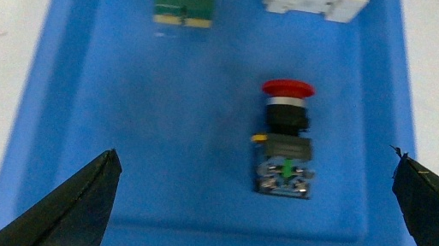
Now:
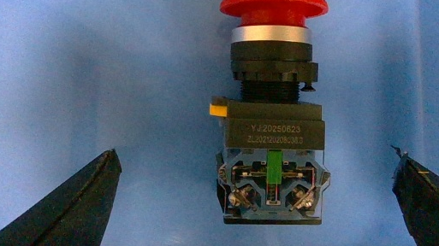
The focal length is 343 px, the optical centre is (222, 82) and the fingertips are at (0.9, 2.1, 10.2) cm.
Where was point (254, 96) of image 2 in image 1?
[277, 131]
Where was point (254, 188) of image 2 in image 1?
[276, 178]
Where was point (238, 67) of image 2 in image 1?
[270, 117]
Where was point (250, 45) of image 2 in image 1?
[277, 106]
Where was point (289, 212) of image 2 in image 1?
[294, 192]
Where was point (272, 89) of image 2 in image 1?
[287, 128]
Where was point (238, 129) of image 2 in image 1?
[271, 146]
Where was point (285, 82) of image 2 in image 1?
[293, 126]
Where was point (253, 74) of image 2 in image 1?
[277, 120]
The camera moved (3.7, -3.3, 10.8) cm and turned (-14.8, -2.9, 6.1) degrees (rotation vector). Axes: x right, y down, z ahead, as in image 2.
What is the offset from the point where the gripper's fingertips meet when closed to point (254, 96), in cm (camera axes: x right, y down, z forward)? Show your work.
Same point in image 1: (277, 131)
Lens distortion: small
Without the rotation = (277, 131) rotated by (14.8, 2.9, -6.1) degrees = (295, 35)
Disparity in y = 35 - 96 = -61 px
Pixels from centre = 35 - 82 = -47 px
Depth = (focal length × move down - pixels from centre × move ahead) / disparity = (343 × (-3.3) - (-47) × 10.8) / (-61) = (-1131.9 - (-507.6)) / (-61) = -624.3 / (-61) = 10.2 cm
Right of the camera = (x - centre x) × depth / focal length = (254 - 222) × 10.2 / 343 = 1.0 cm
Down from the camera = (y - centre y) × depth / focal length = (96 - 82) × 10.2 / 343 = 0.4 cm
From the fingertips = (right, down, depth) - fingertips = (1.0, 0.4, 10.2) - (0.9, 2.1, 10.2) = (0.1, -1.7, 0.0) cm
Between the fingers? maybe
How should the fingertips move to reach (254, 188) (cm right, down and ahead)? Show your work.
Same point in image 1: (276, 178)
Lens distortion: small
Without the rotation = (276, 178) rotated by (14.8, 2.9, -6.1) degrees = (297, 81)
Disparity in y = 81 - 188 = -107 px
Pixels from centre = 81 - 82 = -1 px
Depth = (focal length × move down - pixels from centre × move ahead) / disparity = (343 × (-3.3) - (-1) × 10.8) / (-107) = (-1131.9 - (-10.8)) / (-107) = -1121.1 / (-107) = 10.5 cm
Right of the camera = (x - centre x) × depth / focal length = (254 - 222) × 10.5 / 343 = 1.0 cm
Down from the camera = (y - centre y) × depth / focal length = (188 - 82) × 10.5 / 343 = 3.2 cm
From the fingertips = (right, down, depth) - fingertips = (1.0, 3.2, 10.5) - (0.9, 2.1, 10.2) = (0.1, 1.1, 0.3) cm
Between the fingers? maybe
